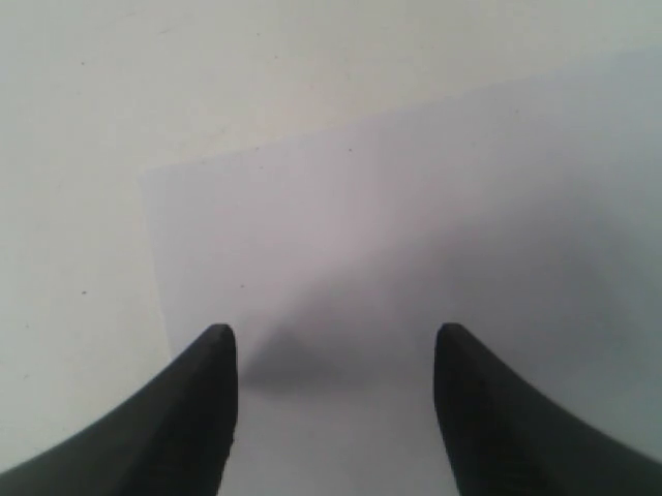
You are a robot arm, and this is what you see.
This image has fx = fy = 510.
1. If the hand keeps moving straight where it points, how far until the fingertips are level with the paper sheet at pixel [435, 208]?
~35 mm
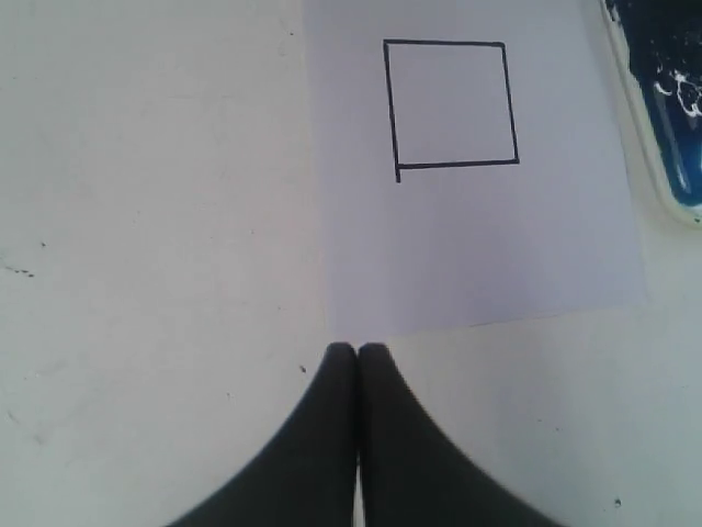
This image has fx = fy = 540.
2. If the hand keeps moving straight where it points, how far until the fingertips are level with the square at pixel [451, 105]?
~239 mm
